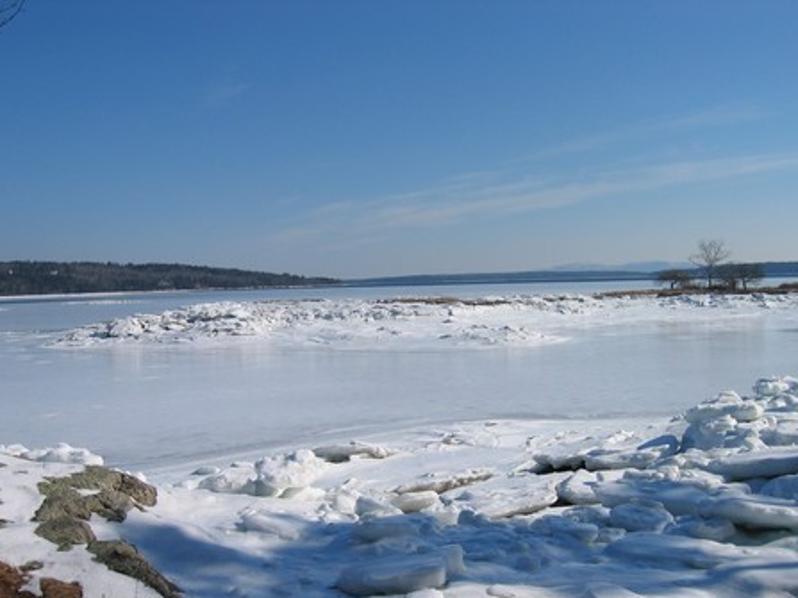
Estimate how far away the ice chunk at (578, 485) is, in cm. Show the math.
Opposite edges: (557, 487), (595, 486)
True size: about 28.2 cm
Size in pixels = sqrt((595 - 557)^2 + (487 - 486)^2) = 38 px
Focal length: about 810 px
Depth = focal length * true size / size in pixels = 810 * 28.2 / 38 = 601.1 cm
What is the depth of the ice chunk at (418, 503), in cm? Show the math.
Opposite edges: (391, 503), (440, 499)
True size: about 36.6 cm
Size in pixels = sqrt((440 - 391)^2 + (503 - 499)^2) = 49 px
Depth = focal length * true size / size in pixels = 810 * 36.6 / 49 = 605.0 cm
